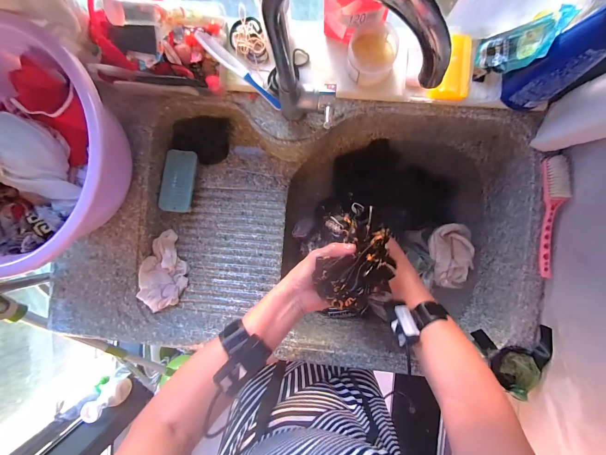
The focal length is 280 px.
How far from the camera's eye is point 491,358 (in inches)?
20.67

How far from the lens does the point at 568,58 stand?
38.4 cm

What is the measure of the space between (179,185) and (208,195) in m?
0.065

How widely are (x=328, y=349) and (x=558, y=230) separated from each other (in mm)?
485

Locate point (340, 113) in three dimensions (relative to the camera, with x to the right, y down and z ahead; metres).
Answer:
(0.073, -0.220, 0.533)

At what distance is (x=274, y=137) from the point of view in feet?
1.787

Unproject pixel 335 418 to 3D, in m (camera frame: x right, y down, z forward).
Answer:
(0.053, 0.317, 0.459)

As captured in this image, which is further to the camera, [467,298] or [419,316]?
[467,298]

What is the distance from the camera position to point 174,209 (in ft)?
1.976

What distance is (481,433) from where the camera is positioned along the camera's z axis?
30.3 centimetres

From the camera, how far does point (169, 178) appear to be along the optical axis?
1.943ft

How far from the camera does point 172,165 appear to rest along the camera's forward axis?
60.3cm

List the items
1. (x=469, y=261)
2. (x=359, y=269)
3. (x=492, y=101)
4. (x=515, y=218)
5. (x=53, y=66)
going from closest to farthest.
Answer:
(x=359, y=269) → (x=53, y=66) → (x=492, y=101) → (x=515, y=218) → (x=469, y=261)

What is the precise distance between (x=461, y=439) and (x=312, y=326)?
0.356 metres

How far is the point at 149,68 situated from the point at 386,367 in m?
0.711

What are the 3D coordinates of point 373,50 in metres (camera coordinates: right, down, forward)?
(0.127, -0.317, 0.495)

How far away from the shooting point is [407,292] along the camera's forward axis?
0.489 m

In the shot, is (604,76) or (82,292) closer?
(604,76)

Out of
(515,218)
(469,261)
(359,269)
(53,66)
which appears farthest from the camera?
(469,261)

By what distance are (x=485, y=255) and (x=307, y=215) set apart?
1.413 ft

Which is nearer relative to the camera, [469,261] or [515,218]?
[515,218]

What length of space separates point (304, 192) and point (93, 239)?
0.472 meters

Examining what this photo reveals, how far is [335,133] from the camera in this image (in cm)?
65.0
